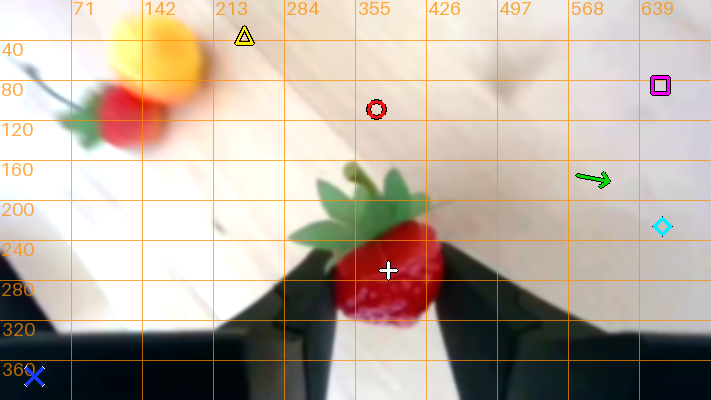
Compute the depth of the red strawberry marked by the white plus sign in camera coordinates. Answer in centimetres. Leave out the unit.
8.8
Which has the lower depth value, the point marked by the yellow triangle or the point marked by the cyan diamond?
point marked by the cyan diamond
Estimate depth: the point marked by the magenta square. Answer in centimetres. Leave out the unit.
10.1
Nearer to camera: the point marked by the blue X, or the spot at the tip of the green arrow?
point marked by the blue X
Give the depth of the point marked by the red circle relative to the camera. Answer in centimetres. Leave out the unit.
12.8
